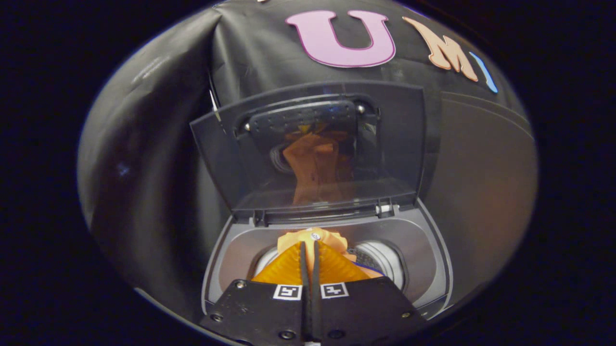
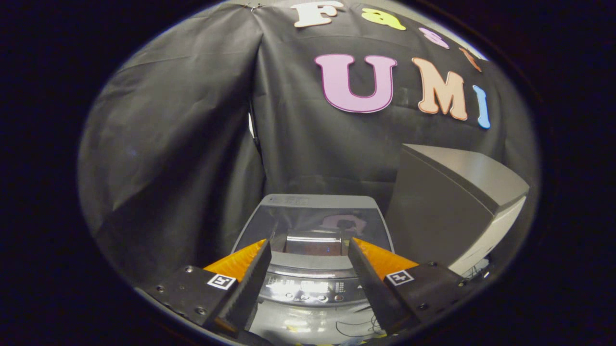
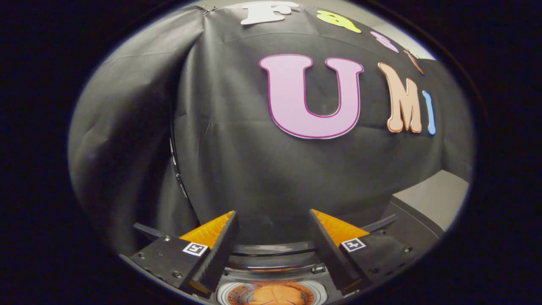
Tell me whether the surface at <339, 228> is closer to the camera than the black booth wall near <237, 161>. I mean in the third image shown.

Yes.

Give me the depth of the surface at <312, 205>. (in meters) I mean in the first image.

About 0.253 m.

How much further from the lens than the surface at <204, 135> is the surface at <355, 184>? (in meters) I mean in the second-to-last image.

About 0.185 m.

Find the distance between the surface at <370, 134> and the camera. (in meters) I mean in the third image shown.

About 0.351 m.

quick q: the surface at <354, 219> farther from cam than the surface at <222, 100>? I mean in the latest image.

Yes.

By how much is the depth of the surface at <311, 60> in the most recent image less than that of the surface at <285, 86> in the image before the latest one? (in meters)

0.079 m.

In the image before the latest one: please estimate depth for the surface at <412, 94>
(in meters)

About 0.344 m.

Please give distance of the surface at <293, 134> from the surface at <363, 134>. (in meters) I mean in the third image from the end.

About 0.085 m.

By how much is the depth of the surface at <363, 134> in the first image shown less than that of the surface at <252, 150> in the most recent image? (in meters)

0.195 m.

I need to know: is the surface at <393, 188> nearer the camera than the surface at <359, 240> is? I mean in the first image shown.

Yes.

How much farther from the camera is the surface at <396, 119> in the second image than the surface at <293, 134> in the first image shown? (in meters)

0.204 m.

